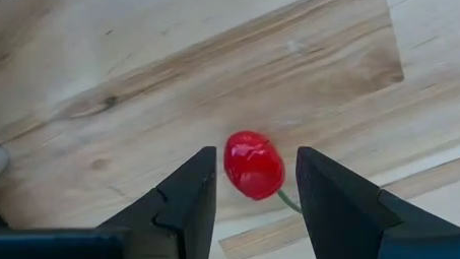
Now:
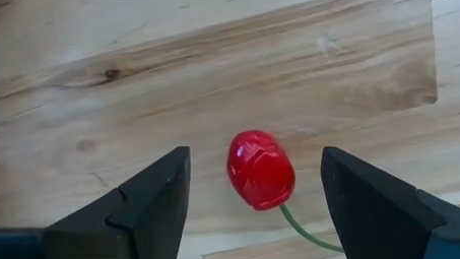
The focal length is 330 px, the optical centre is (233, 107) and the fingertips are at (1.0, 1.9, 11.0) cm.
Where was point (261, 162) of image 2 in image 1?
[252, 160]
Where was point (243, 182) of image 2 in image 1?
[239, 178]
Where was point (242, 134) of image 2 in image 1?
[233, 136]
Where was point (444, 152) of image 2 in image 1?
[418, 122]
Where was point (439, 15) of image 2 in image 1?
[394, 4]
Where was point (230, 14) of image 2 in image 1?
[206, 33]
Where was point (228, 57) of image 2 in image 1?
[211, 70]
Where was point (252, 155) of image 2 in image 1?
[244, 155]
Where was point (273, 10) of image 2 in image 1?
[244, 23]
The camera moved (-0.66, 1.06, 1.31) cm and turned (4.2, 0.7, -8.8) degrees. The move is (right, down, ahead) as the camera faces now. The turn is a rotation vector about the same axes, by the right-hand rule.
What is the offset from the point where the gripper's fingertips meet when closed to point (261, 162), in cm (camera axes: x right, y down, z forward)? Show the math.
Match in image 1: (252, 160)
Lens distortion: small
Corrected for the turn = (252, 160) rotated by (-4.2, -0.7, 8.8) degrees = (238, 187)
Shift in y = 187 - 162 = 25 px
Pixels from centre = 187 - 107 = 80 px
Depth = (focal length · move down - pixels from centre · move ahead) / shift = (330 · 1.06 - 80 · 1.31) / 25 = (349.8 - 104.8) / 25 = 245 / 25 = 9.8 cm
Right of the camera = (x - centre x) · depth / focal length = (261 - 233) · 9.8 / 330 = 0.8 cm
Down from the camera = (y - centre y) · depth / focal length = (162 - 107) · 9.8 / 330 = 1.6 cm
From the fingertips = (right, down, depth) - fingertips = (0.8, 1.6, 9.8) - (1.0, 1.9, 11.0) = (-0.2, -0.3, -1.2) cm
If I closed now, would that point be between the fingertips? yes
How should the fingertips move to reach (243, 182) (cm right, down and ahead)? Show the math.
Match in image 1: (239, 178)
Lens distortion: small
Corrected for the turn = (239, 178) rotated by (-4.2, -0.7, 8.8) degrees = (222, 203)
Shift in x = 222 - 243 = -21 px
Pixels from centre = 222 - 233 = -11 px
Depth = (focal length · move right - pixels from centre · move ahead) / shift = (330 · (-0.66) - (-11) · 1.31) / (-21) = (-217.8 - (-14.41)) / (-21) = -203.39 / (-21) = 9.7 cm
Right of the camera = (x - centre x) · depth / focal length = (243 - 233) · 9.7 / 330 = 0.3 cm
Down from the camera = (y - centre y) · depth / focal length = (182 - 107) · 9.7 / 330 = 2.2 cm
From the fingertips = (right, down, depth) - fingertips = (0.3, 2.2, 9.7) - (1.0, 1.9, 11.0) = (-0.7, 0.3, -1.3) cm
If I closed now, would that point be between the fingertips? yes
